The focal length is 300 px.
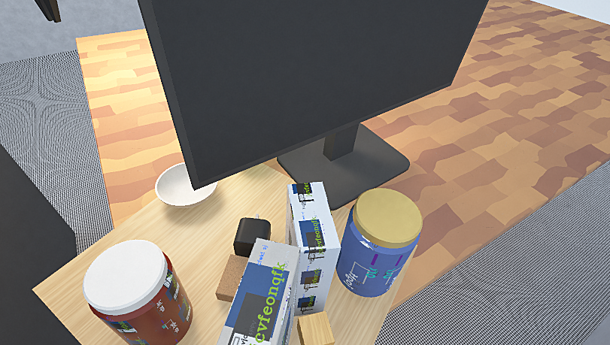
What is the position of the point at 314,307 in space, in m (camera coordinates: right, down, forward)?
(0.012, 0.166, 0.373)

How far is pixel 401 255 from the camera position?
0.329 meters

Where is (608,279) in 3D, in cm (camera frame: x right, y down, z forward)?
(135.3, 47.6, 137.7)

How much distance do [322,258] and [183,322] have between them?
0.597ft

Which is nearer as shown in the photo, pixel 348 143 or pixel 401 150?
pixel 348 143

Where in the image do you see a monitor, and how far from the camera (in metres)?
(302, 75), 0.387 metres

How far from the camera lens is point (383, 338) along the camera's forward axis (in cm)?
113.9

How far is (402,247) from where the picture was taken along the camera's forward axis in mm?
325

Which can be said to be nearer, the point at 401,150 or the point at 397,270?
the point at 397,270

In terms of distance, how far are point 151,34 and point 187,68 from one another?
0.142 ft

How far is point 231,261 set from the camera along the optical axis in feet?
1.335

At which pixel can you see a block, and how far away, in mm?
(315, 332), 340 mm

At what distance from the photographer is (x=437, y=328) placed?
3.868 feet

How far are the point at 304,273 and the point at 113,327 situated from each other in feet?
0.593

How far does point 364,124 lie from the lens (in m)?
0.684

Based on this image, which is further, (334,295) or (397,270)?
(334,295)

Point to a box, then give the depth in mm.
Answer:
[313,243], 278 mm

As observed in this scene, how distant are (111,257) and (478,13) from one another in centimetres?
65.9

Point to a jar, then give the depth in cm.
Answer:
[377, 241], 31.8 cm

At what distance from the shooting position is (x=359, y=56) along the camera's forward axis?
0.428 meters

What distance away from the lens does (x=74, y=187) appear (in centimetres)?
154.0
